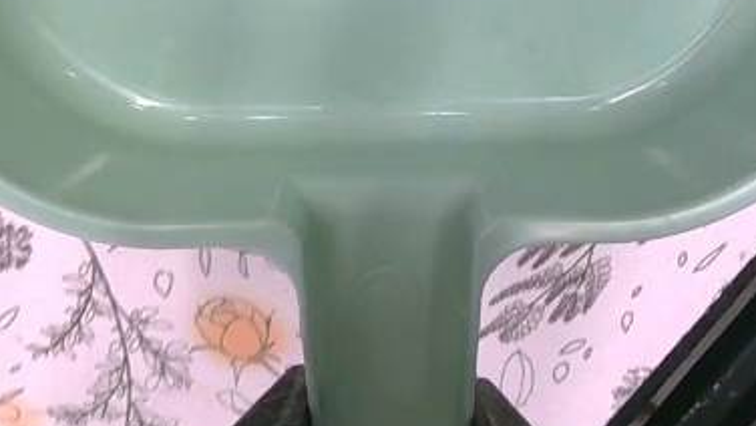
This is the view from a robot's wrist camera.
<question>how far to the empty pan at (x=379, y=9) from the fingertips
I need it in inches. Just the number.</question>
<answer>2.7</answer>
